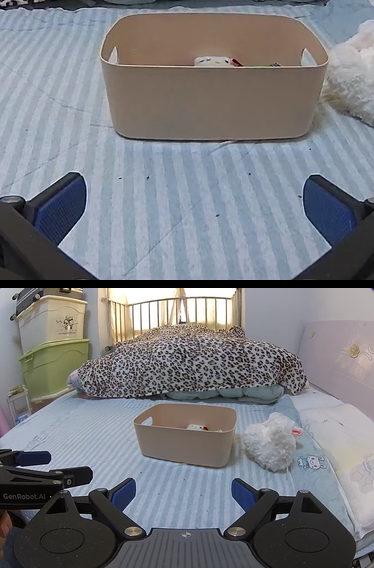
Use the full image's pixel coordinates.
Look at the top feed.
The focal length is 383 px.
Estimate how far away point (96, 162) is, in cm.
45.1
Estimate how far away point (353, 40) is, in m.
0.615
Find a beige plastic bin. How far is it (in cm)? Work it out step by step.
Pixel: (213, 102)
Edges: (103, 77), (324, 77)
Span in pixels = 324 - 103 = 221 px
Physical span: about 27.1 cm
Depth = focal length * physical span / span in pixels = 383 * 27.1 / 221 = 47.0 cm
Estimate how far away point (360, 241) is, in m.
0.074
